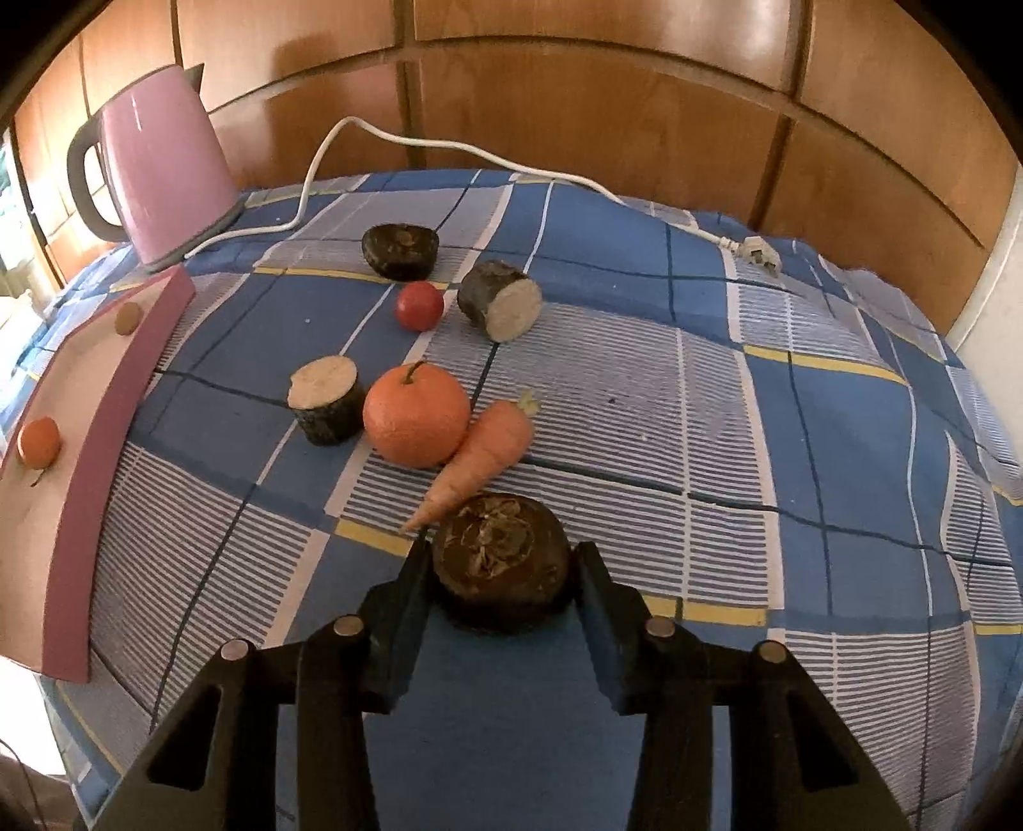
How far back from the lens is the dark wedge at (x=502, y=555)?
Estimated at 10.4 centimeters.
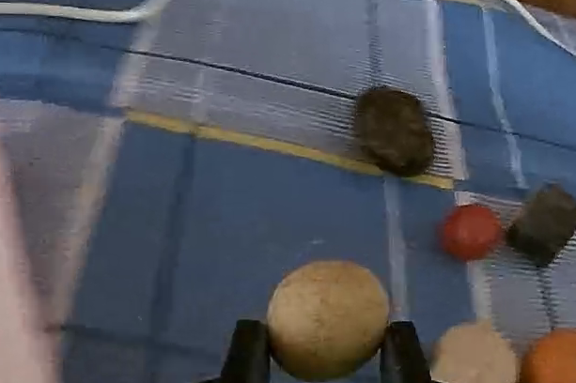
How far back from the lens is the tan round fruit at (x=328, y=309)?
Estimated at 11.6 centimeters.
